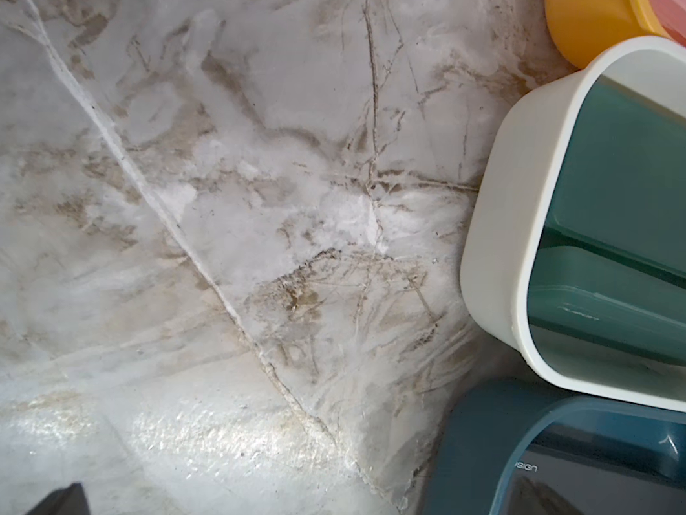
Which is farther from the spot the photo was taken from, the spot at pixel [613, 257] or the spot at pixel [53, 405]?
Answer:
The spot at pixel [613, 257] sits farther back.
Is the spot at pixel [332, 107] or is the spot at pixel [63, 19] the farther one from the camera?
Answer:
The spot at pixel [332, 107] is the farther one.
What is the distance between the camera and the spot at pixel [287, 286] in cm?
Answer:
It's about 24 cm away.
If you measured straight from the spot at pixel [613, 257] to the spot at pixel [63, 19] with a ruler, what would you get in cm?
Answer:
That's roughly 30 cm.
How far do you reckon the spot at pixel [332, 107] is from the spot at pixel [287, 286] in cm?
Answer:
approx 9 cm
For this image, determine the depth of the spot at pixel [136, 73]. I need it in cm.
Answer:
20 cm.
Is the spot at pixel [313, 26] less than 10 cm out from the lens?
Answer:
no
